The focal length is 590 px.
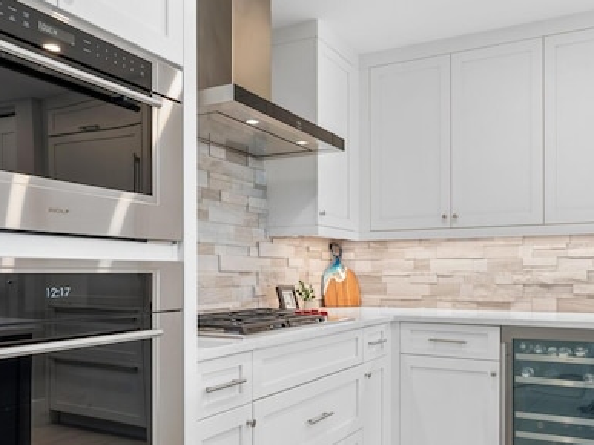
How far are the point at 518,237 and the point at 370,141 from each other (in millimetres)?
1014

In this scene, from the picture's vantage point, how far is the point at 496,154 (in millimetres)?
3187

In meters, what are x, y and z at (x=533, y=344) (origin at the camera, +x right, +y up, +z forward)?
(1.13, -0.58, 2.73)

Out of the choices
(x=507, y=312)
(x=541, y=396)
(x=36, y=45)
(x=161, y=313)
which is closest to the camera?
(x=36, y=45)

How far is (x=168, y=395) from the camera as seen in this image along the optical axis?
4.68ft

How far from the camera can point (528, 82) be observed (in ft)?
10.3

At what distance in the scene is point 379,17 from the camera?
310cm

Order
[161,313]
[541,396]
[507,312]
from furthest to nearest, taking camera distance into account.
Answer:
[507,312]
[541,396]
[161,313]

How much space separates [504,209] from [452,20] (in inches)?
40.4

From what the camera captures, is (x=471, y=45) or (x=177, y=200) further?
(x=471, y=45)

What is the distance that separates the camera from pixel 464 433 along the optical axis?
2.81 meters

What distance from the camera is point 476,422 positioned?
9.15 feet

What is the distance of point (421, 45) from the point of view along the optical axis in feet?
11.2

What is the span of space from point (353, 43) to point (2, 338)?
9.20ft

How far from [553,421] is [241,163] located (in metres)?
1.97

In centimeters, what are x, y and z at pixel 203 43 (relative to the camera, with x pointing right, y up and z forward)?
(-38, 73, 250)

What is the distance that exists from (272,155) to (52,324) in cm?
206

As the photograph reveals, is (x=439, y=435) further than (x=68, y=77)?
Yes

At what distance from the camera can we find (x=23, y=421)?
1.11m

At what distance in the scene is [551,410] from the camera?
8.79 ft

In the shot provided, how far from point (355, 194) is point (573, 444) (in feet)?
5.76

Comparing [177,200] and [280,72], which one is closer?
[177,200]

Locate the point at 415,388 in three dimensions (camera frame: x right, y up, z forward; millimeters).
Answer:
(612, -862, 2959)
